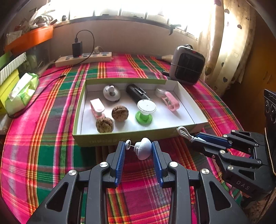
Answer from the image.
> What's the distance to the pale round knob at x=144, y=148 from the camera position? (Unit: meters)
0.108 m
> What's the distance to the plaid cloth at x=51, y=137 from the camera position? (Unit: meters)
0.143 m
> What's the distance to the box at x=120, y=137 from the camera position? (Unit: meters)
0.144 m
> What's the distance to the spot at x=158, y=40 from the camera position? (Unit: meters)
0.494 m
> What's the distance to the spot at x=136, y=49 from the camera position? (Unit: meters)
0.514 m
> What's the distance to the spot at x=90, y=105 from the camera position? (Unit: meters)
0.206 m
> Camera-to-spot at x=145, y=67 range? (Unit: meters)
0.394 m
> How far does the spot at x=76, y=112 lie from the point of view of this shot? (Unit: meters)
0.144 m
